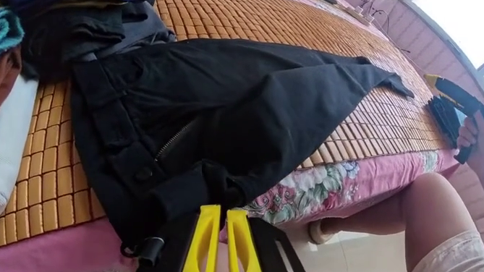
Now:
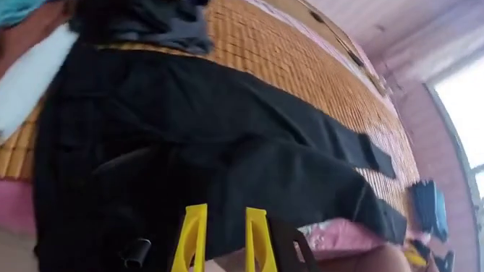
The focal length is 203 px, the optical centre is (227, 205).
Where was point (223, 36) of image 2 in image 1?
[182, 21]
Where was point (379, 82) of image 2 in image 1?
[357, 13]
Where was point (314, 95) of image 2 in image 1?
[296, 43]
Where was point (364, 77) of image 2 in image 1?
[340, 12]
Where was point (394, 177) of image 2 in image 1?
[408, 101]
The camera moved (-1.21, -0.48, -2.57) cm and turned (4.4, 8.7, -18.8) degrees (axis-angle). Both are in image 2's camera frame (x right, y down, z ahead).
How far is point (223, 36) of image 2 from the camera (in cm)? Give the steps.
In image 1: (182, 21)
Lens distortion: too large to triangulate
Depth by eye ~ 42.9 cm
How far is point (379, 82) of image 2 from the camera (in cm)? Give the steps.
In image 1: (357, 13)
Lens distortion: too large to triangulate
Depth by eye ~ 113.1 cm
